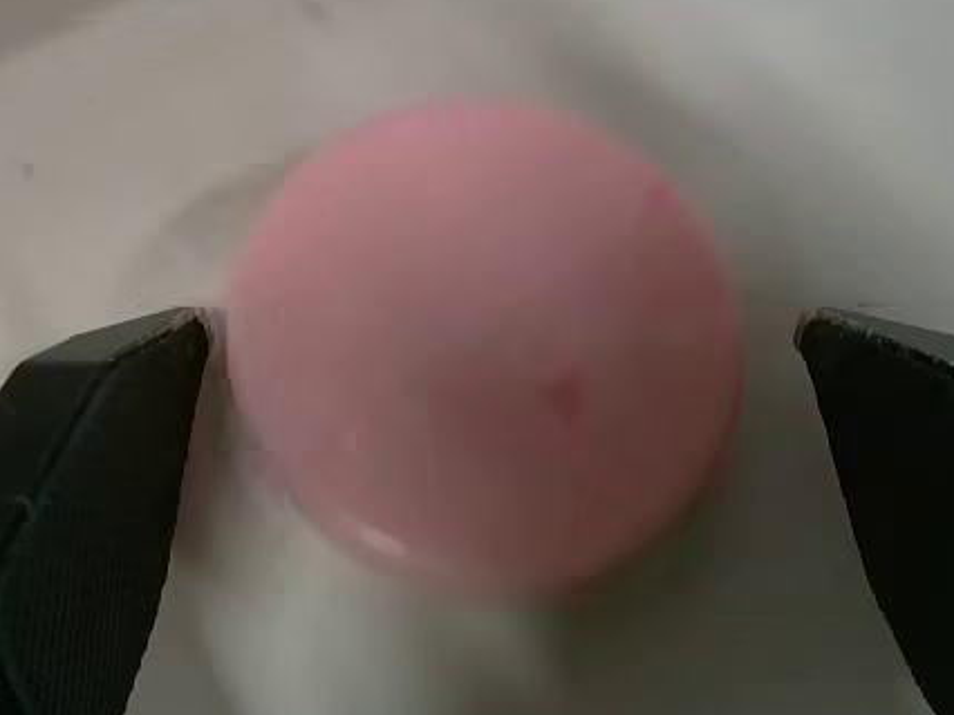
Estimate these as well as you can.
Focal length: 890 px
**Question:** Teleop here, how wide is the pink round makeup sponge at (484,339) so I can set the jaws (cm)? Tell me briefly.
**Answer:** Width-wise, the pink round makeup sponge at (484,339) comes in at 5.4 centimeters.

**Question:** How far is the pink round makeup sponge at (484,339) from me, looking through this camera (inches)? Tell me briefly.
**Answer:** The pink round makeup sponge at (484,339) sits 3.5 inches from the camera.

